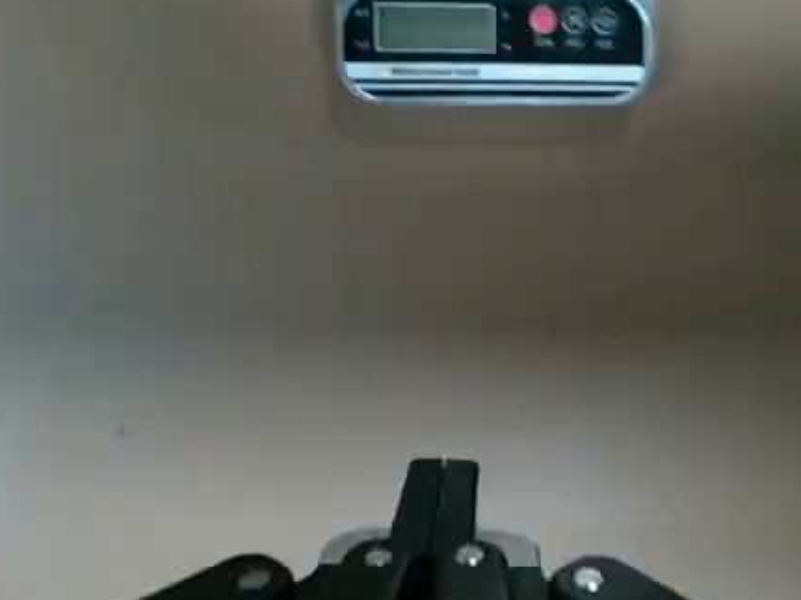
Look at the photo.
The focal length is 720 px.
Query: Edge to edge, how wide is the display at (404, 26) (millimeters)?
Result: 22 millimeters
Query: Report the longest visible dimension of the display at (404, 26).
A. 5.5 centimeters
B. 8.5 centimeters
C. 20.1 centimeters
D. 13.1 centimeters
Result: A
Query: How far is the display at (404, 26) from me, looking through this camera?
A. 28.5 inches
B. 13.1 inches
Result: B
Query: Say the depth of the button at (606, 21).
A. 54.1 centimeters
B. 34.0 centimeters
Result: B
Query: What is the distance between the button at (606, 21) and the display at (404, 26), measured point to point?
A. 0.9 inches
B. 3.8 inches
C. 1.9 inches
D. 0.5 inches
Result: B
